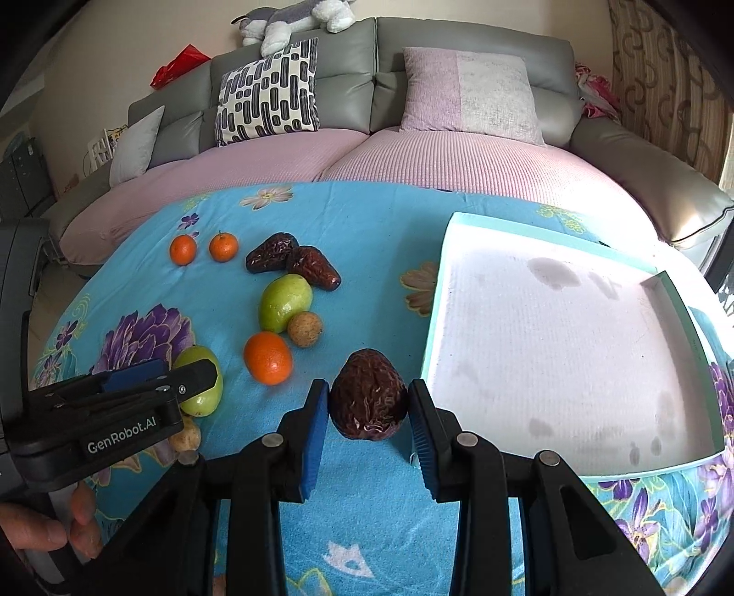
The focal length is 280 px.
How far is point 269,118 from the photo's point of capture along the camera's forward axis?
68.0 centimetres

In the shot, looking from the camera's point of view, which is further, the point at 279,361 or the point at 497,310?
the point at 497,310

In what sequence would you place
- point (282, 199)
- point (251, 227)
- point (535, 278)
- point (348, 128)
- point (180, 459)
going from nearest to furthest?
point (180, 459) < point (535, 278) < point (251, 227) < point (282, 199) < point (348, 128)

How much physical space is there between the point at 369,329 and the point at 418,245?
117 millimetres

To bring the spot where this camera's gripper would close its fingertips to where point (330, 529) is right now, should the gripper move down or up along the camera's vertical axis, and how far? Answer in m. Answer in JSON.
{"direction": "down", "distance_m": 0.077}

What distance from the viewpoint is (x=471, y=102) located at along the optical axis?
1.765 ft

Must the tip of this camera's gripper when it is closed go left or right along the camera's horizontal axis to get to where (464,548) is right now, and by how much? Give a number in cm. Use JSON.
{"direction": "right", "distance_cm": 2.0}

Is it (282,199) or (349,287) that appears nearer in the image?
(349,287)

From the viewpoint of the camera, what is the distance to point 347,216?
319 mm

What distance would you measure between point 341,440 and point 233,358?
10.5 centimetres

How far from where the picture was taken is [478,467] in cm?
6.4

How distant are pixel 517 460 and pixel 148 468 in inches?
8.67

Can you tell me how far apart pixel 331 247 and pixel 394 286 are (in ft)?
0.279

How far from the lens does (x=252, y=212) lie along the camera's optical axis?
35.3cm

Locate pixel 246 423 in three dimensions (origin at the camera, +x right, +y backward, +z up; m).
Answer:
(-0.077, -0.161, -0.070)

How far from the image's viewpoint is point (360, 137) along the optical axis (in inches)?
31.18

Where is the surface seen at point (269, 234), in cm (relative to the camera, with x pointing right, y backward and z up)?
(-11.4, -31.0, 9.5)

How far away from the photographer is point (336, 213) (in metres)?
0.326

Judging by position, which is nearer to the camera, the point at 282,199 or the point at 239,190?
the point at 282,199

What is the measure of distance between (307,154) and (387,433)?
63.8cm

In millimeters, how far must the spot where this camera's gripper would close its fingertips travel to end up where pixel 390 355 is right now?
64

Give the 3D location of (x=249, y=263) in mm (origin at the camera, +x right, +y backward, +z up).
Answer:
(-114, -258, 51)

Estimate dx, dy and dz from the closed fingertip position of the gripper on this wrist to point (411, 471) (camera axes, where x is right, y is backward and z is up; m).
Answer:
(0.024, -0.008, -0.050)

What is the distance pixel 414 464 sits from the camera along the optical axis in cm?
13.7

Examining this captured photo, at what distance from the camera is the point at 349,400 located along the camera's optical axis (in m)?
0.113

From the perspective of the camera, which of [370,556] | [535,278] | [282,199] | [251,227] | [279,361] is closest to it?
[370,556]

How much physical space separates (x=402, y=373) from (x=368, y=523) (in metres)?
0.097
